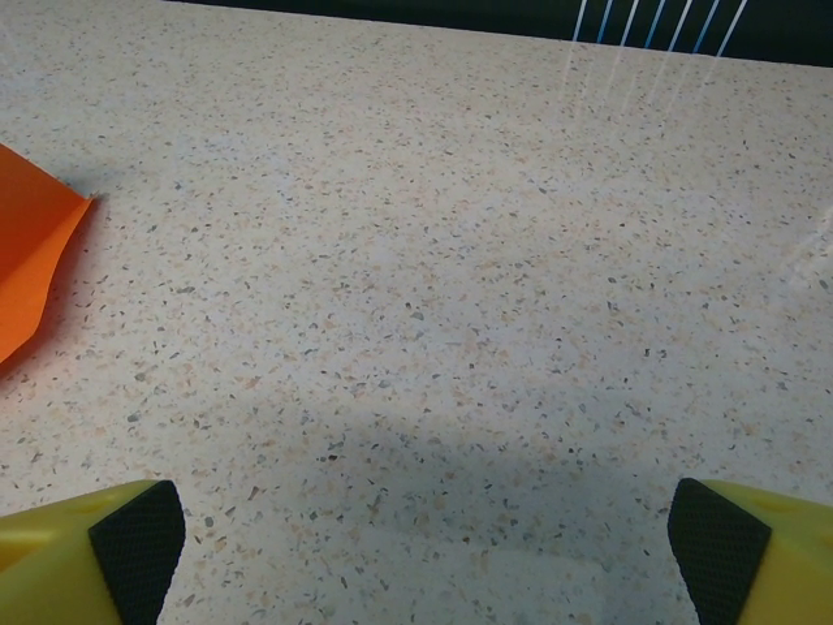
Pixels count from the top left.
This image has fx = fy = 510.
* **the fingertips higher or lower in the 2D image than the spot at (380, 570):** Higher.
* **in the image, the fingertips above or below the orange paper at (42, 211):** Below.
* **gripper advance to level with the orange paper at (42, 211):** 15.8 centimetres.
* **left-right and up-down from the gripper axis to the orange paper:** 17.3 centimetres to the left, then 1.4 centimetres up.
